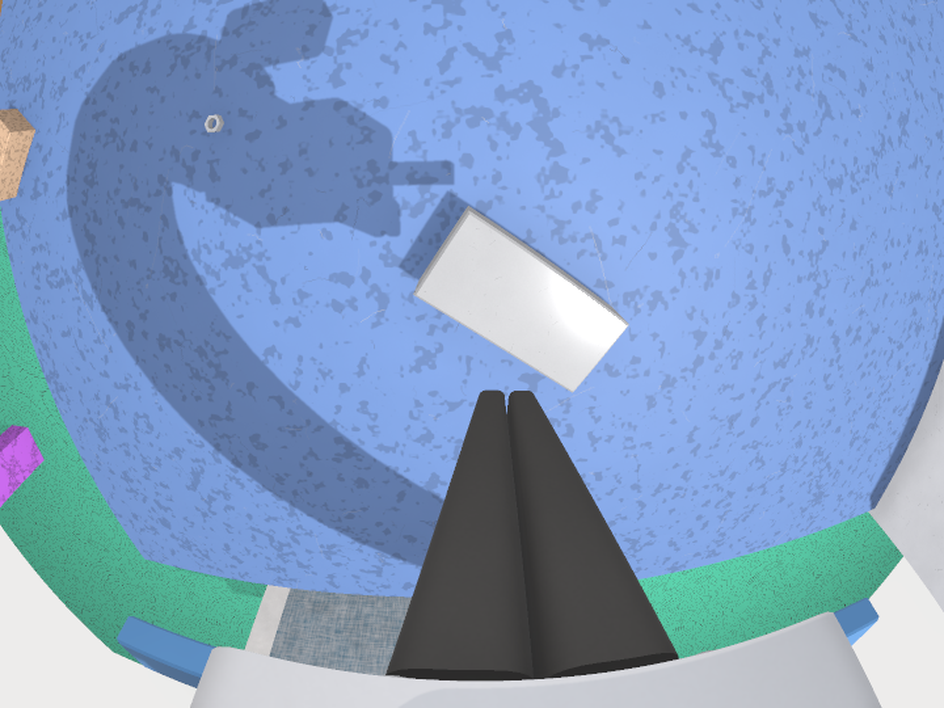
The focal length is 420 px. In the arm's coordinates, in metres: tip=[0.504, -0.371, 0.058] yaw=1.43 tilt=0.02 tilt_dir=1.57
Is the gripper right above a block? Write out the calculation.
Block: pixel (519, 300)
Going straight down, the gripper lands at: (487, 302)
Offset right in the picture ≈ 0.016 m
Offset up in the picture ≈ 0.001 m
Picture right, in the arm's axes = (cos(yaw), sin(yaw)) = (cos(1.43), sin(1.43)) = (0.140, 0.990)
Picture up, in the arm's axes = (-sin(yaw), cos(yaw)) = (-0.990, 0.140)
Move = offset right × picture right + offset up × picture up = 0.016 × (0.140, 0.990) + 0.001 × (-0.990, 0.140) = (0.001, 0.016) m
Target = tip + move = (0.504, -0.371) + (0.001, 0.016) = (0.505, -0.355) m
Distance to move = √(0.001² + 0.016²) = 0.016 m
Lined up (within 0.02 m)? 0.016 < 0.02, so yes
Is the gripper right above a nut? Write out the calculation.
Nut: pixel (210, 123)
Going straight down, the gripper lands at: (487, 302)
Offset right in the picture ≈ -0.156 m
Offset up in the picture ≈ 0.101 m
Picture right, in the arm's axes = (cos(yaw), sin(yaw)) = (cos(1.43), sin(1.43)) = (0.140, 0.990)
Picture up, in the arm's axes = (-sin(yaw), cos(yaw)) = (-0.990, 0.140)
Move = offset right × picture right + offset up × picture up = -0.156 × (0.140, 0.990) + 0.101 × (-0.990, 0.140) = (-0.122, -0.140) m
Target = tip + move = (0.504, -0.371) + (-0.122, -0.140) = (0.382, -0.511) m
Distance to move = √((-0.122)² + (-0.140)²) = 0.186 m
Lined up (within 0.02 m)? 0.186 ≥ 0.02, so no
